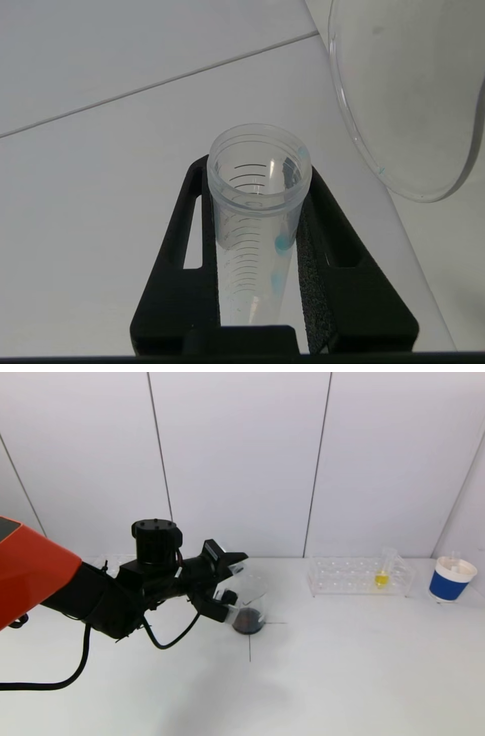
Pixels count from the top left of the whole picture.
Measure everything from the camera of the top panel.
[request] closer to camera: the spot at [144, 88] or the spot at [460, 311]?
[reply] The spot at [460, 311]
[request] Quick sanity check: the spot at [254, 24] more than 0.2 m out from the camera?
[reply] Yes
[request] How far off is the spot at [87, 60] from whoever took this picture?
[reply] 0.400 m
[request] Find the depth of the spot at [99, 138].
[reply] 0.382 m
[request] what depth is the spot at [302, 57] at
[reply] 0.404 m
